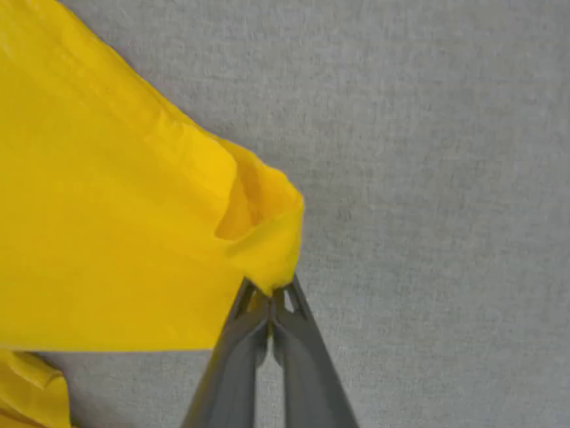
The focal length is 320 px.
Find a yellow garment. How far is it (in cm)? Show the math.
Location: (70, 221)
Edges: (78, 20), (78, 349)
Span in pixels = 349 − 20 = 329 px
Actual span ≈ 15.9 cm
Depth = focal length × actual span ÷ span in pixels = 320 × 15.9 ÷ 329 = 15.5 cm
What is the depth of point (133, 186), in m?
0.151
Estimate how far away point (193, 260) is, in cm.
15.6
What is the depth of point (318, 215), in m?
0.158
